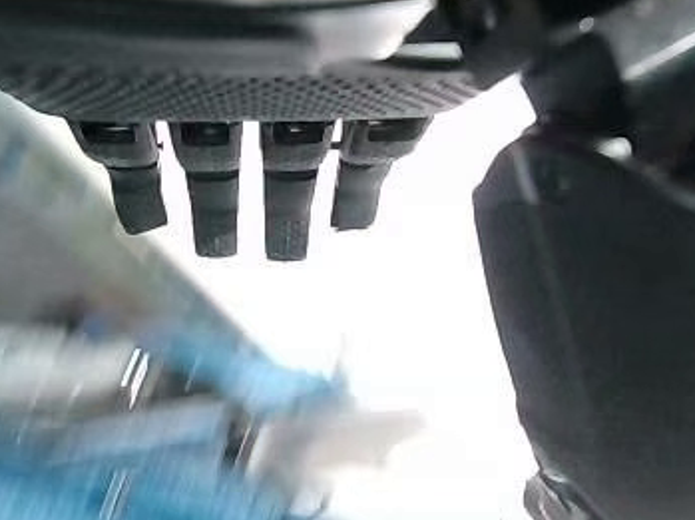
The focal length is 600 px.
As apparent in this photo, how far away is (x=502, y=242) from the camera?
0.076m

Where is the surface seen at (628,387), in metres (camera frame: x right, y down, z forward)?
(0.031, 0.014, 0.070)

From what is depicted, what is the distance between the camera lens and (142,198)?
5.85 inches

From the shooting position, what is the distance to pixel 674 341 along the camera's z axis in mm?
63

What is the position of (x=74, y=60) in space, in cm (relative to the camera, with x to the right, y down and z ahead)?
(-2.7, -2.0, 6.0)

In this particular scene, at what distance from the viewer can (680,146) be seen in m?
0.065

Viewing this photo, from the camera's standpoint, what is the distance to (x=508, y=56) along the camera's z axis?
66mm

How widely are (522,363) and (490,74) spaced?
36 mm

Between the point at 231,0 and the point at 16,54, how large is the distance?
22 millimetres

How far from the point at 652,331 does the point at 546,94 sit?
0.087 feet

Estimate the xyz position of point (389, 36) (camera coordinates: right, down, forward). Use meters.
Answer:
(0.004, -0.022, 0.063)

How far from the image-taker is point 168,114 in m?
0.079

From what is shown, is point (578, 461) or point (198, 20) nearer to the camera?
point (198, 20)

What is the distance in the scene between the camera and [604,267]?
0.066m

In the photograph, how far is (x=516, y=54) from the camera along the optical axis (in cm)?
6.5

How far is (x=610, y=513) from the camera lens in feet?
0.260
